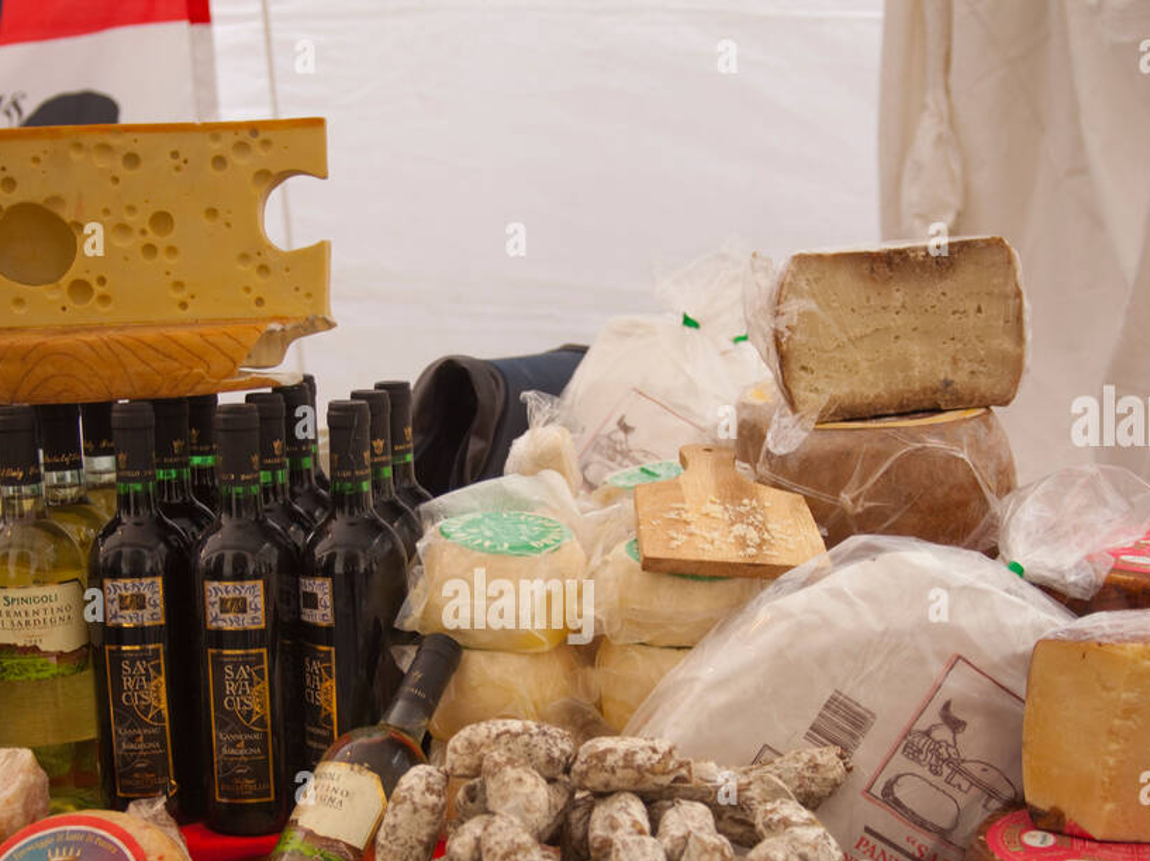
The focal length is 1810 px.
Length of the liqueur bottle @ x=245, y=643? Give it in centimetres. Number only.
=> 30
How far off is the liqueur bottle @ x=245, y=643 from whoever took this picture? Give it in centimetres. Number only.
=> 125
